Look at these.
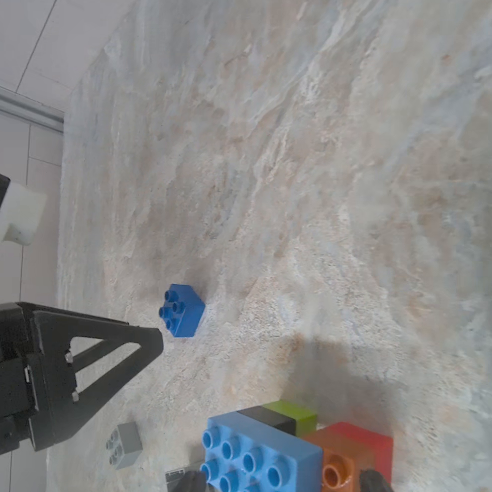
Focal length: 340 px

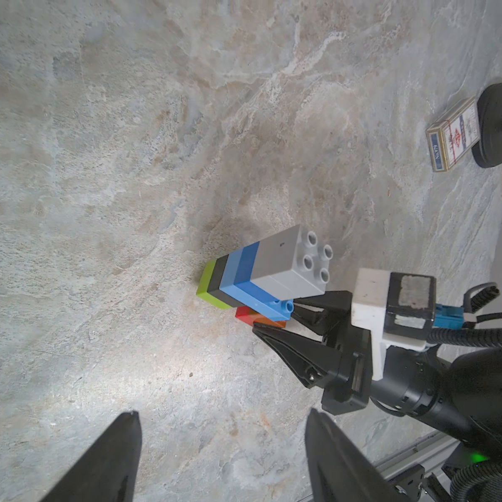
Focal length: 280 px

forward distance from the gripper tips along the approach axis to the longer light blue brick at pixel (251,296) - 12.1 cm
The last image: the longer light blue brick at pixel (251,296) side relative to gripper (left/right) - right
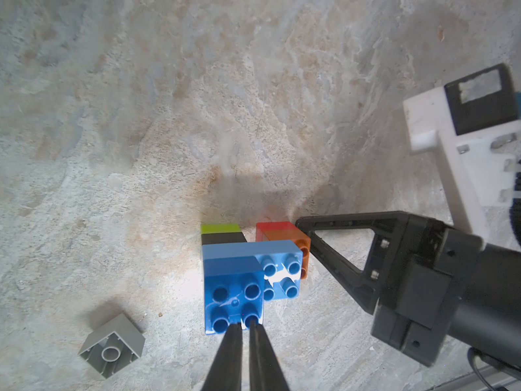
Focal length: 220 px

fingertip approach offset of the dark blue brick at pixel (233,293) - 2.2 cm
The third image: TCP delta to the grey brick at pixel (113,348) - left: 10.0 cm, down: 7.5 cm, forward: 4.1 cm
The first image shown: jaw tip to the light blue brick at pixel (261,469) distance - 6.9 cm
